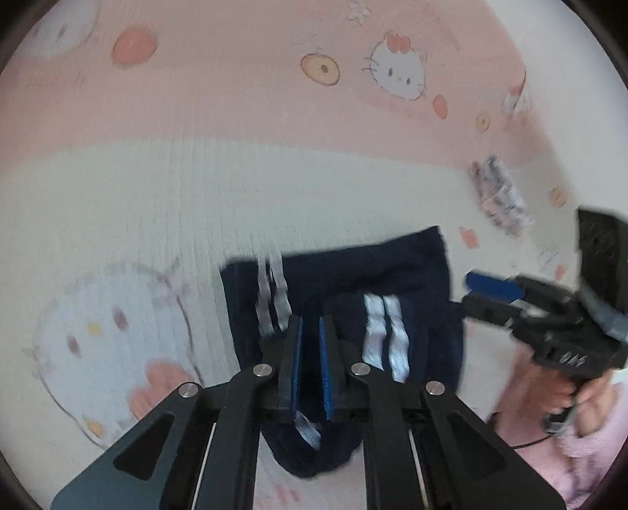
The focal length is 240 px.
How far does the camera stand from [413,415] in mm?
62

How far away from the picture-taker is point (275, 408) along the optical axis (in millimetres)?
67

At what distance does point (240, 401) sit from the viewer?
64mm

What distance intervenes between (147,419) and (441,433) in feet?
0.295

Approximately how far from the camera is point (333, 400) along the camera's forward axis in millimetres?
70

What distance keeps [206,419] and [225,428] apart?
0.016 metres

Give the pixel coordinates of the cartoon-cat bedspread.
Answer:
(196,203)

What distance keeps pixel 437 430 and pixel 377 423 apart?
0.019 meters

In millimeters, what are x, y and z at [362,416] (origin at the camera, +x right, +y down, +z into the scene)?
(17, 52, 67)

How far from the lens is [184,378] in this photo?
0.119 metres

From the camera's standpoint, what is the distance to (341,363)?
8.5 cm

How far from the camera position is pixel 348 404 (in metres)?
0.068

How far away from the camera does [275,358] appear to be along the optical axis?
0.292 feet

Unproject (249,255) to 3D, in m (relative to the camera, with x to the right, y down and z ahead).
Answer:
(-0.044, -0.003, 0.168)
